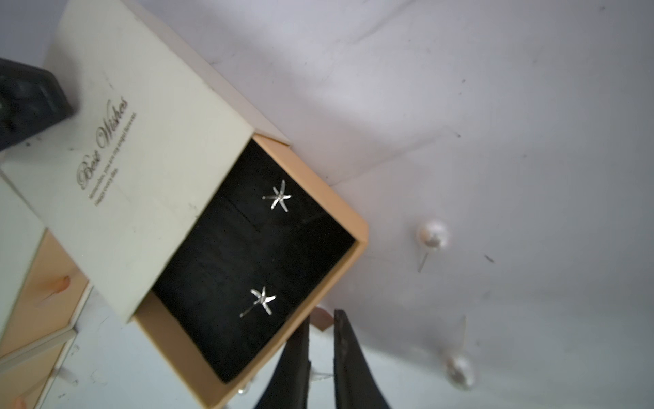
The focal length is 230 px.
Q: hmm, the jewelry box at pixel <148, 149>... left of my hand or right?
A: My answer: left.
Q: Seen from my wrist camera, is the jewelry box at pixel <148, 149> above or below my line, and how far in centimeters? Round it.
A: Jog 7 cm up.
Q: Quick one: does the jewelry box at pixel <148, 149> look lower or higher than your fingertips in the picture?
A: The jewelry box at pixel <148, 149> is higher in the picture.
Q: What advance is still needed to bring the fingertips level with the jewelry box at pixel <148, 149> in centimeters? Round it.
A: About 2 cm.
